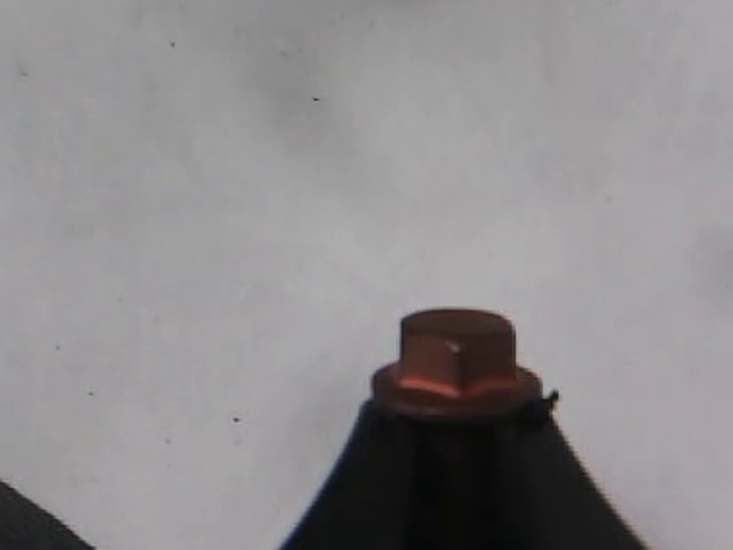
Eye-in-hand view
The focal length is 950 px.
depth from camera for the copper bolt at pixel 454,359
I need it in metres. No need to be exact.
Around 0.10 metres.

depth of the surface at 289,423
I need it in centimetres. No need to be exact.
Around 32 centimetres.

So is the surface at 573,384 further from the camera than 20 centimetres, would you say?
yes

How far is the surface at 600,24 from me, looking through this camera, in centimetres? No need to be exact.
Its depth is about 29 centimetres.

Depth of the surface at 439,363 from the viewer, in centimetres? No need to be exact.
Its depth is about 10 centimetres.

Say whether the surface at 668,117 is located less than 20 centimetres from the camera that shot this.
no

